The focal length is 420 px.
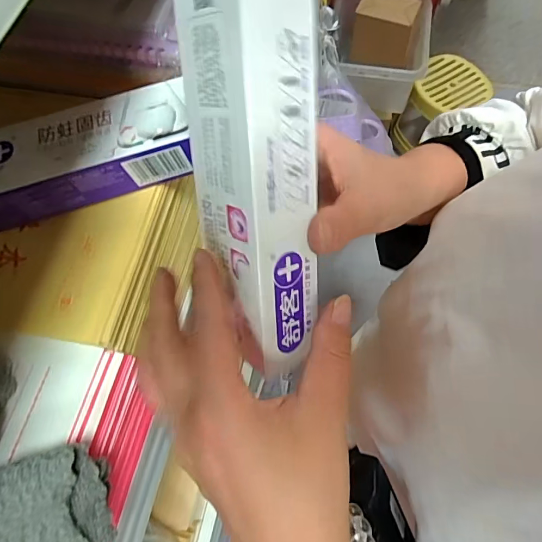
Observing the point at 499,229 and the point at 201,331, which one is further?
the point at 499,229

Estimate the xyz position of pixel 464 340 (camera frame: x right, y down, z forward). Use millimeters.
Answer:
(97, 35, 202)

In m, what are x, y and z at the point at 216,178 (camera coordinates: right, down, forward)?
(-0.024, -0.042, 0.190)

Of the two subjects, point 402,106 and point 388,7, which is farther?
point 402,106

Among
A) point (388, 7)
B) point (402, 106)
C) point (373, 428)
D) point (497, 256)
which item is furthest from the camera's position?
point (402, 106)

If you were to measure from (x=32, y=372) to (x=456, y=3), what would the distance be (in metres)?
2.330

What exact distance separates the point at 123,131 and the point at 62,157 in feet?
0.134

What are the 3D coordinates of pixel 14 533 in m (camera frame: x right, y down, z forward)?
(-0.123, 0.128, 0.223)

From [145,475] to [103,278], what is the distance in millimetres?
165

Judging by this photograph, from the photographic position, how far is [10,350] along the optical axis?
278 millimetres

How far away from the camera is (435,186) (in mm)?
250

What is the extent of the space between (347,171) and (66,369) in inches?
8.10

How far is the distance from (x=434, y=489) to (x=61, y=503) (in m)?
0.185

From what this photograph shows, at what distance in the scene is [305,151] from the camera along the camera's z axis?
18.0 centimetres

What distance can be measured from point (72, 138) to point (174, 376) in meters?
0.178

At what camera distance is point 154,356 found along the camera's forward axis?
0.654 ft

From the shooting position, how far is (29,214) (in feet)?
0.968

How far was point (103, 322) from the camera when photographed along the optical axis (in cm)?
27.1

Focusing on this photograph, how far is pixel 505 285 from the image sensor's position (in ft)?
0.634

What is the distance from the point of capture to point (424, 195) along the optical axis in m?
0.241

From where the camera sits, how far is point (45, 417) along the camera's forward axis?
0.859ft

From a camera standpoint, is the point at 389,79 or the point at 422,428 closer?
the point at 422,428

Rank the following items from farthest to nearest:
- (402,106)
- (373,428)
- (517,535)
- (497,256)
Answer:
1. (402,106)
2. (373,428)
3. (497,256)
4. (517,535)
